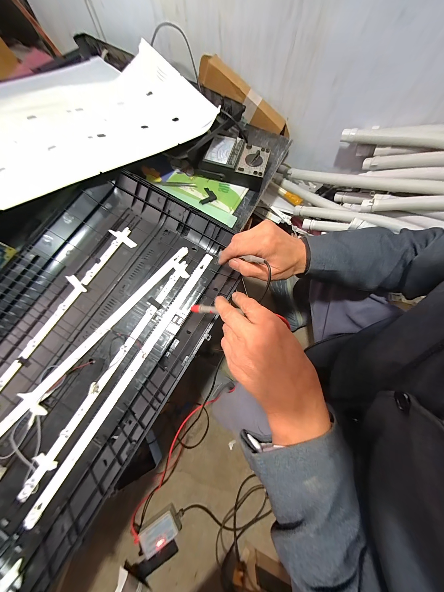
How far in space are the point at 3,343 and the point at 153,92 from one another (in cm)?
75.6

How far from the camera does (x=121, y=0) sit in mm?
562

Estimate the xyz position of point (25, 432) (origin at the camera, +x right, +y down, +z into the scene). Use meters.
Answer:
(-0.348, 0.241, 0.348)

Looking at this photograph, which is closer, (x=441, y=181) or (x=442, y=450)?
(x=442, y=450)

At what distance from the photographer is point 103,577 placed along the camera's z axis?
20.42 inches

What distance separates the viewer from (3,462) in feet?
1.12

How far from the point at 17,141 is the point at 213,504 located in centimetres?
105.8

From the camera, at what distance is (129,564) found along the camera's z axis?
1.704ft

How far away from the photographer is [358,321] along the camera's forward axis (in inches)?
16.29

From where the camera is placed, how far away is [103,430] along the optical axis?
0.36 meters

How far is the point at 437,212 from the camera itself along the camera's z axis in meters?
0.51

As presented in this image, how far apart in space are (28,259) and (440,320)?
2.163ft

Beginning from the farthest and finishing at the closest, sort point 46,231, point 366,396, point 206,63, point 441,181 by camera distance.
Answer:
1. point 206,63
2. point 441,181
3. point 46,231
4. point 366,396

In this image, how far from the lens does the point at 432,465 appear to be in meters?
0.14

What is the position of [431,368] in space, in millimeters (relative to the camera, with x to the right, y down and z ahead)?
(189, 65, 178)

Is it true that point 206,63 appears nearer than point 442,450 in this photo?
No

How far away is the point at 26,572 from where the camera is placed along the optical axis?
30.5cm

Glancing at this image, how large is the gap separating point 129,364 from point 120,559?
1.988ft

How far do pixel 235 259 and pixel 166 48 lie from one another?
754 mm

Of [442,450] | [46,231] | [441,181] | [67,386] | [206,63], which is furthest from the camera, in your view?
[206,63]

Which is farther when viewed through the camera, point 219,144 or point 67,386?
point 219,144

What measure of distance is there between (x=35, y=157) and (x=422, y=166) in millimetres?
935

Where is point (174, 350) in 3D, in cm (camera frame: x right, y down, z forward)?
(-9.3, 10.5, 38.5)
